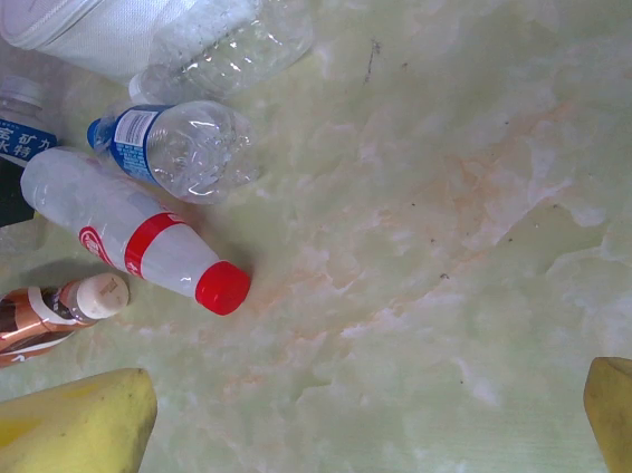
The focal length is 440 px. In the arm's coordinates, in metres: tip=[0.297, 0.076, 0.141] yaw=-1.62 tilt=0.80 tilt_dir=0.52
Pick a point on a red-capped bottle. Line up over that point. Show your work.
Red-capped bottle: at (134, 239)
Where the gripper would land: (502, 342)
Offset right in the image ≈ -0.212 m
Offset up in the image ≈ 0.063 m
Image right, in the arm's axes = (cos(yaw), sin(yaw)) = (cos(-1.62), sin(-1.62)) = (-0.049, -0.999)
Image up, in the arm's axes = (-sin(yaw), cos(yaw)) = (0.999, -0.049)
Move = offset right × image right + offset up × image up = -0.212 × (-0.049, -0.999) + 0.063 × (0.999, -0.049) = (0.073, 0.209) m
New position = tip + move = (0.297, 0.076) + (0.073, 0.209) = (0.370, 0.285) m
Distance to move = √(0.073² + 0.209²) = 0.221 m
Lined up to begin with (within 0.02 m)? 0.221 ≥ 0.02, so no
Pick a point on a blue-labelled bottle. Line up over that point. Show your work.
Blue-labelled bottle: at (184, 145)
Where the gripper would land: (502, 342)
Offset right in the image ≈ -0.161 m
Offset up in the image ≈ 0.112 m
Image right, in the arm's axes = (cos(yaw), sin(yaw)) = (cos(-1.62), sin(-1.62)) = (-0.049, -0.999)
Image up, in the arm's axes = (-sin(yaw), cos(yaw)) = (0.999, -0.049)
Move = offset right × image right + offset up × image up = -0.161 × (-0.049, -0.999) + 0.112 × (0.999, -0.049) = (0.120, 0.155) m
New position = tip + move = (0.297, 0.076) + (0.120, 0.155) = (0.417, 0.231) m
Distance to move = √(0.120² + 0.155²) = 0.196 m
Lined up to begin with (within 0.02 m)? 0.196 ≥ 0.02, so no
